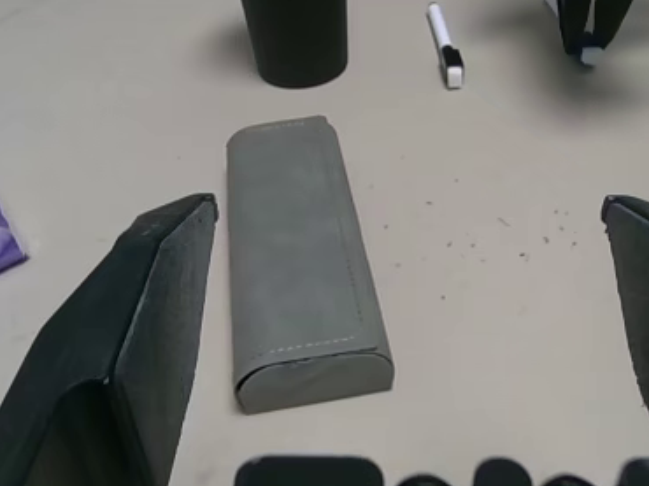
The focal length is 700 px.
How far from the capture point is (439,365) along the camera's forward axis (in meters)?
0.267

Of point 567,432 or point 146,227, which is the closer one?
point 146,227

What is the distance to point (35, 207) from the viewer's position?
0.365 meters

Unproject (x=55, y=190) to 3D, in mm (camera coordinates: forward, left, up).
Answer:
(375, 144, 29)

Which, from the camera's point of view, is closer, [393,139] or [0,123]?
[393,139]

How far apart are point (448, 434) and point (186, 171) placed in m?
0.204

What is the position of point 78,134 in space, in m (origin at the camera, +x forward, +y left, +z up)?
(0.413, 0.146, 0.065)

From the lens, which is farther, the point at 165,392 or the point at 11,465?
the point at 165,392

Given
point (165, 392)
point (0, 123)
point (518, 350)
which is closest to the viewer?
point (165, 392)

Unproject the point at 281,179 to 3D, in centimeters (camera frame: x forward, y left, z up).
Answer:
(31.9, 2.0, 2.9)

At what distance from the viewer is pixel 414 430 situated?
0.249 m

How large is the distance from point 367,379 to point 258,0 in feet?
0.768

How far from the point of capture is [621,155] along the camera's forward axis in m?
0.345

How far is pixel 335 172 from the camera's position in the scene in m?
0.321

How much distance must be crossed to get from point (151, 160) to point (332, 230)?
0.143 meters

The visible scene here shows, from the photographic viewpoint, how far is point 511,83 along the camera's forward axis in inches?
15.96

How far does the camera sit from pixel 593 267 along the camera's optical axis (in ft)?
0.961

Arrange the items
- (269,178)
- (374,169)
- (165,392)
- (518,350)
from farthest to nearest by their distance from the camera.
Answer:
(374,169)
(269,178)
(518,350)
(165,392)

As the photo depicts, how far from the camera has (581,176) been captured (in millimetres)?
337

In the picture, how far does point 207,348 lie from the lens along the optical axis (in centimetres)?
28.6

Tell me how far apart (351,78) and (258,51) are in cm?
6.0

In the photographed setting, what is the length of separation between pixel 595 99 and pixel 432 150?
0.105 meters

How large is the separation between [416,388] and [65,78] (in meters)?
0.333
